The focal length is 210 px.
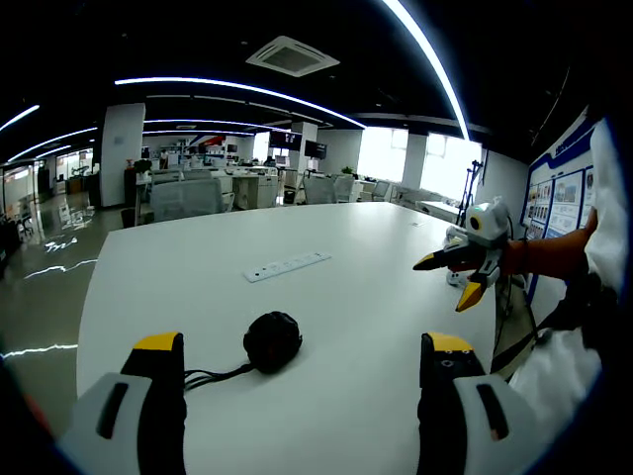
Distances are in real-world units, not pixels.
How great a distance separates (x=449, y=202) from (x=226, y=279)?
18.008 ft

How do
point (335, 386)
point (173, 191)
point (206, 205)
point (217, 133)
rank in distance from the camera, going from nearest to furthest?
point (335, 386)
point (173, 191)
point (206, 205)
point (217, 133)

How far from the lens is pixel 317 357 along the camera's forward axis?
308 millimetres

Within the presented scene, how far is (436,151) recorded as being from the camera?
184.67 inches

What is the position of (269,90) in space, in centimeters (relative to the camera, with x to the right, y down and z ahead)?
(-85.8, -316.5, 352.6)

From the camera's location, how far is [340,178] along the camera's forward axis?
12.666ft

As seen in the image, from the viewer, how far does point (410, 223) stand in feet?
4.351

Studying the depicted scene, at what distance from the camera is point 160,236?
64.9 cm

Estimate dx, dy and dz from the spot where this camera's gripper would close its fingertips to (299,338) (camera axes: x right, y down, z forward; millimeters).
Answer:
(-21, 99, 190)

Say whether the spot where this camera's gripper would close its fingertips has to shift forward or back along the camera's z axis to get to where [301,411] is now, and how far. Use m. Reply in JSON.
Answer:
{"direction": "forward", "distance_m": 0.096}

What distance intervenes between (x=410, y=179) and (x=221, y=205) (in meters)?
5.679

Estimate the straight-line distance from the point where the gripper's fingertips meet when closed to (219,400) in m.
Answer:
0.225

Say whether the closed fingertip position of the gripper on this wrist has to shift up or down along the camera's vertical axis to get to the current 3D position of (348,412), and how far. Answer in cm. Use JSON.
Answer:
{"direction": "down", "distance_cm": 18.1}

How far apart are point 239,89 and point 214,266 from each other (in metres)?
5.229

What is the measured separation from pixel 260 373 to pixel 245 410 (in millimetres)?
70

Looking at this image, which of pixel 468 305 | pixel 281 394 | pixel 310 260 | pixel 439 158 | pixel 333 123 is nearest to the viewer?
pixel 468 305

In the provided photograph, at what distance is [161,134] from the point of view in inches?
187.64

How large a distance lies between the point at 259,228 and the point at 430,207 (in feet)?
10.289

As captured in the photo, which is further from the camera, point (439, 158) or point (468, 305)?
point (439, 158)

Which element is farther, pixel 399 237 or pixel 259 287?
pixel 399 237

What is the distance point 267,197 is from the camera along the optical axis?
140.32 inches

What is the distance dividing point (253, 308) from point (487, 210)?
468 mm

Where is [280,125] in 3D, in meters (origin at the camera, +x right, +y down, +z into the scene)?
(-1.042, -4.036, 6.487)

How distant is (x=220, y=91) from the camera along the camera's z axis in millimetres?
3751

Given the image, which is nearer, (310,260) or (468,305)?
(468,305)

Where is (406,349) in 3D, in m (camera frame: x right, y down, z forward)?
(0.186, 0.211, 0.329)

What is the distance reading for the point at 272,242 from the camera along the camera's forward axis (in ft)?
2.388
